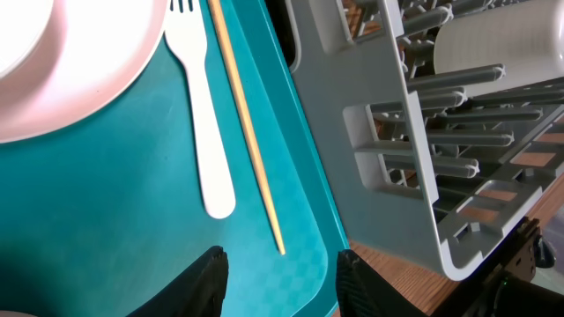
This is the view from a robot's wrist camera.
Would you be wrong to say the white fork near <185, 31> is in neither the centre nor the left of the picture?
yes
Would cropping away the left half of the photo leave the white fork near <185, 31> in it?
no
